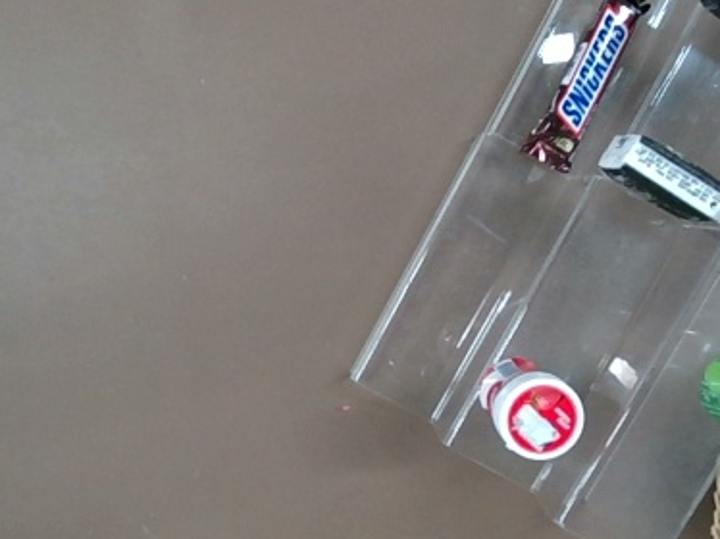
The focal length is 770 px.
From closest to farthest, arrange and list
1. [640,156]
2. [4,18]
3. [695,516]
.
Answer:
[640,156] < [4,18] < [695,516]

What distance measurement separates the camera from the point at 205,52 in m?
0.611

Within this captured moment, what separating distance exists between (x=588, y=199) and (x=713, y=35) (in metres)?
0.147

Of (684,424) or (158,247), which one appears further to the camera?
(158,247)

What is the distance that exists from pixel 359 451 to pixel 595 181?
0.287 meters

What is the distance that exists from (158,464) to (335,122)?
0.319 meters

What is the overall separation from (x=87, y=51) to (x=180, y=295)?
203 mm

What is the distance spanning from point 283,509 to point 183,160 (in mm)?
300

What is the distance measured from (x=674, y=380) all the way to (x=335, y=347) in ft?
0.851

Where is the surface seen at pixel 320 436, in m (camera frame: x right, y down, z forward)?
(-0.033, 0.139, 0.631)

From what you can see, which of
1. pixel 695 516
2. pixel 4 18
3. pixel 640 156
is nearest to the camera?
pixel 640 156

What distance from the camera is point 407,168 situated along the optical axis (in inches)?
24.54

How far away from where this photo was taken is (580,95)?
52.9 cm

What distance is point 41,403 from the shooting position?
2.044 ft

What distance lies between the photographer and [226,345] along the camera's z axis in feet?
2.049

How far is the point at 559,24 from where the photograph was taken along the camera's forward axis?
611 millimetres

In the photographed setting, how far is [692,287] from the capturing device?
1.818ft

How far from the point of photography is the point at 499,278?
0.624 metres

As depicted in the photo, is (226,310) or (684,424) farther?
(226,310)

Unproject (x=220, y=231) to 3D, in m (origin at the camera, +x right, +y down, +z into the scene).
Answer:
(-0.113, -0.030, 0.620)

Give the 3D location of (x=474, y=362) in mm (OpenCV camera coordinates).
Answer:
(92, 76, 617)

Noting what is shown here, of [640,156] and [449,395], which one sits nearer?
[640,156]

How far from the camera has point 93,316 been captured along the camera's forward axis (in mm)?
620
